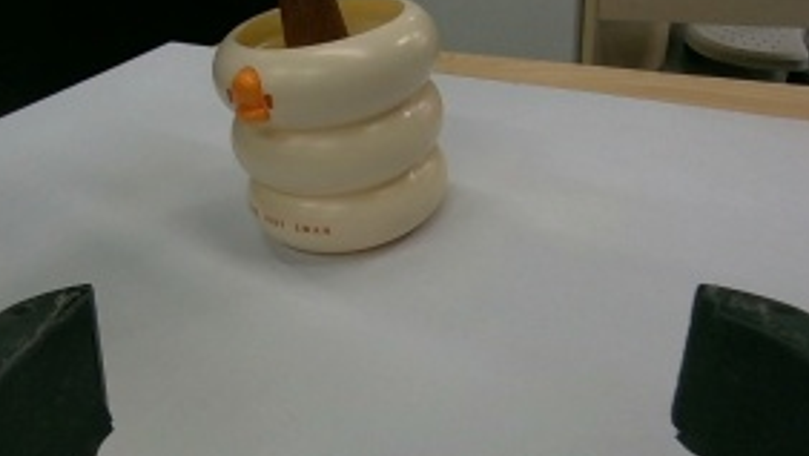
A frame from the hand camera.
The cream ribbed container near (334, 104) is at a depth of 25.2 cm.
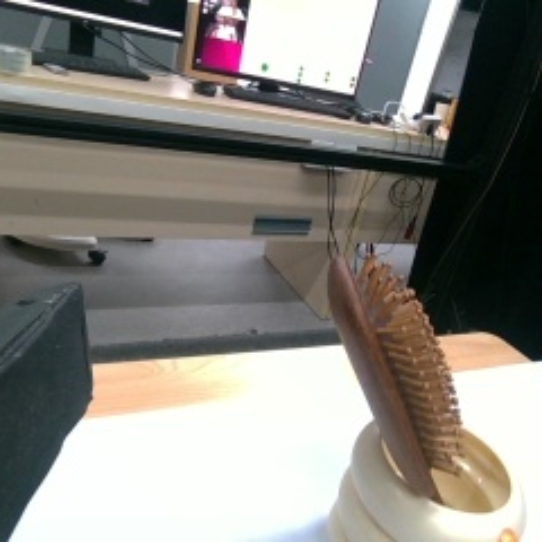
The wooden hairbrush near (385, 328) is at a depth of 22.1 cm.
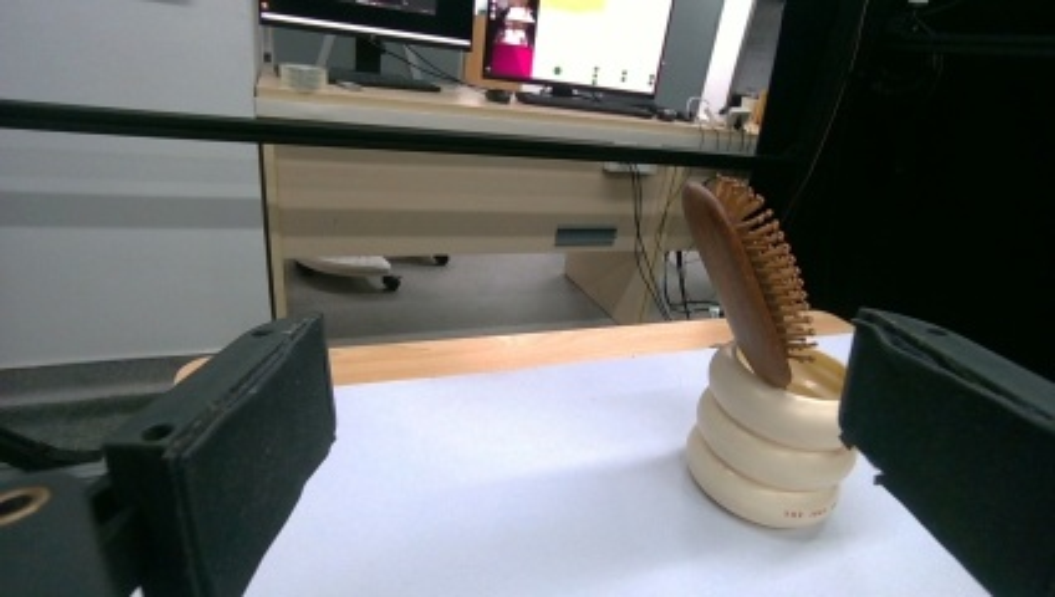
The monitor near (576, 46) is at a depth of 173.7 cm.
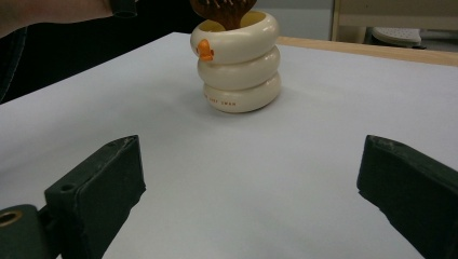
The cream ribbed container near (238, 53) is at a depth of 24.2 cm.
